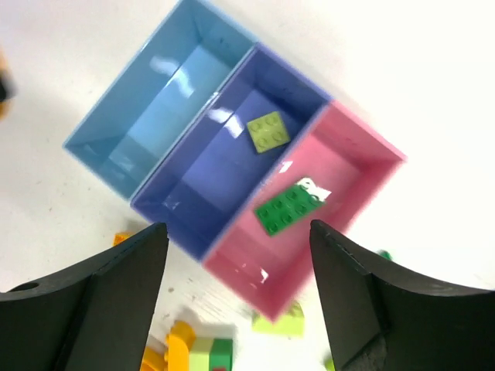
1. If the pink bin at (348, 160) must leave the photo by the nearest side, which way does it travel, right or left?
right
2. Measured horizontally, which side edge of the photo is a longer distance from the light blue bin at (150, 106): left or right?
right
